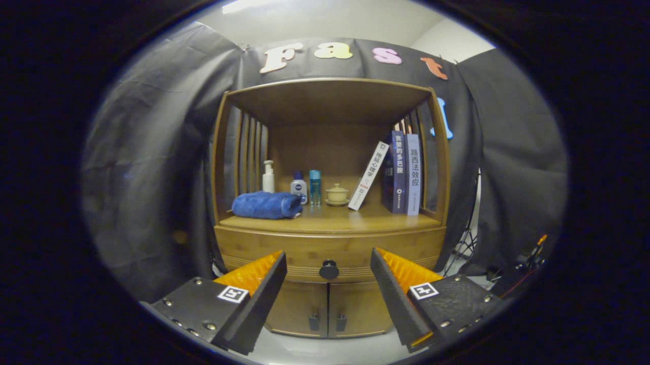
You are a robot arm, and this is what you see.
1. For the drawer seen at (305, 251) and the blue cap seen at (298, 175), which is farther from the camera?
blue cap
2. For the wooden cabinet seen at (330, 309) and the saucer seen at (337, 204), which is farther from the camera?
saucer
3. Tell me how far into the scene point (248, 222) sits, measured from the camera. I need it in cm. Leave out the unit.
35.4
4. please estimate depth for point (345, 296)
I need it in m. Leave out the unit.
0.334
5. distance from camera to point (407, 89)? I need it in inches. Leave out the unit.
12.5
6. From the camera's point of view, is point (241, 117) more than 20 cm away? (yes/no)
Yes
